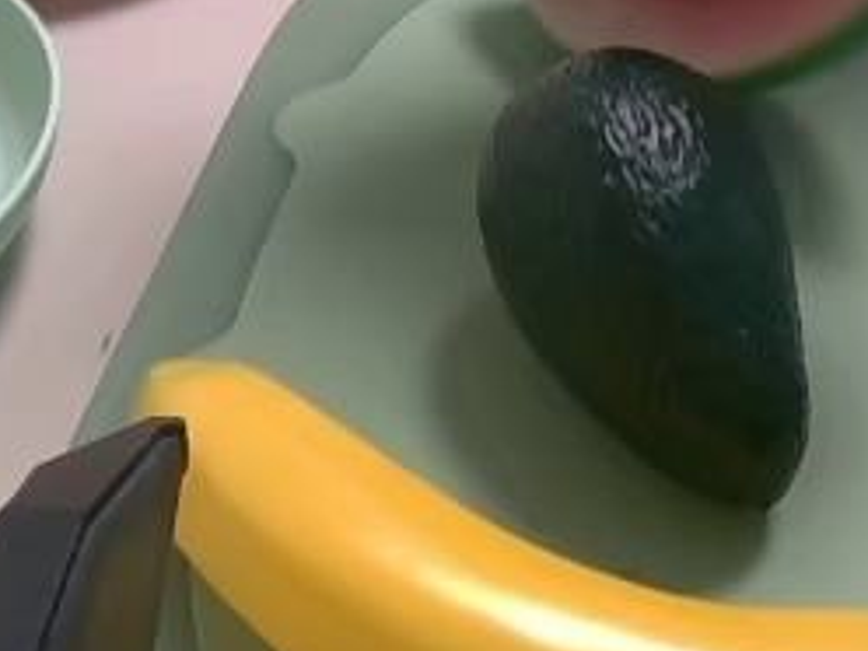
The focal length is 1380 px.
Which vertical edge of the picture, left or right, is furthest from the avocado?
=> left
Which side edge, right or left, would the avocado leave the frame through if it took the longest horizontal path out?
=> left
